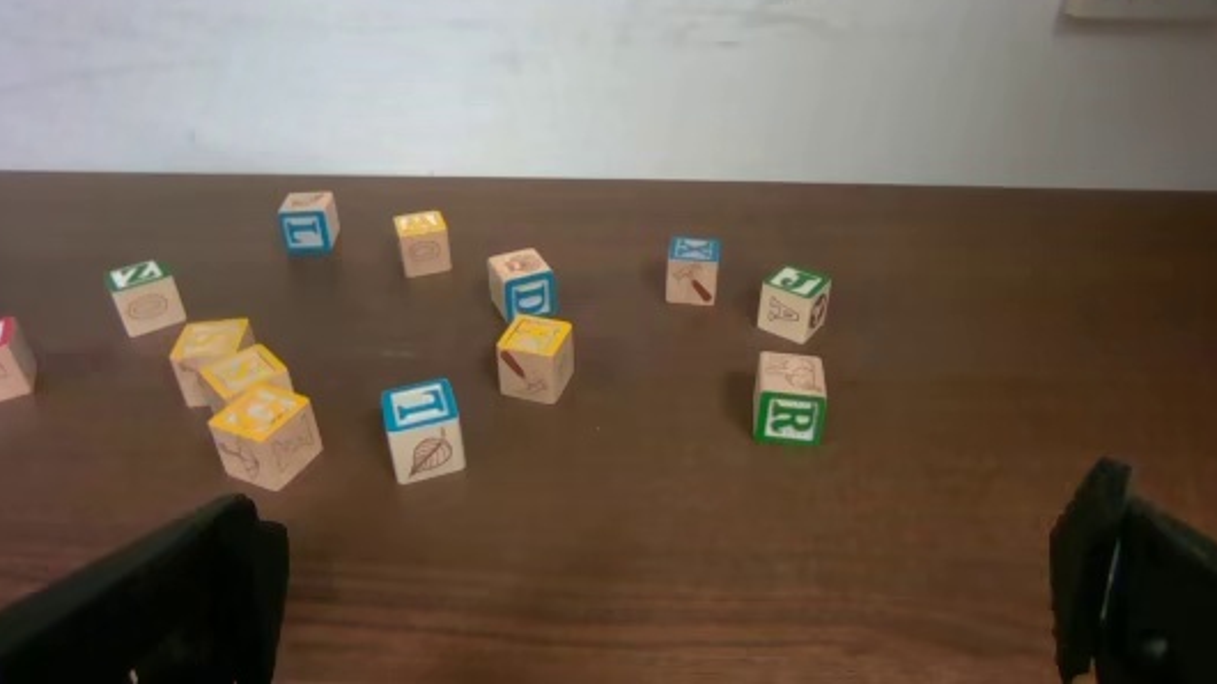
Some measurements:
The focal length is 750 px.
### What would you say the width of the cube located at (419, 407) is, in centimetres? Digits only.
2.8

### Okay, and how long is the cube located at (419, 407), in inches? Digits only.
1.6

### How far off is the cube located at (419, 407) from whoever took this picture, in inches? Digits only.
12.8

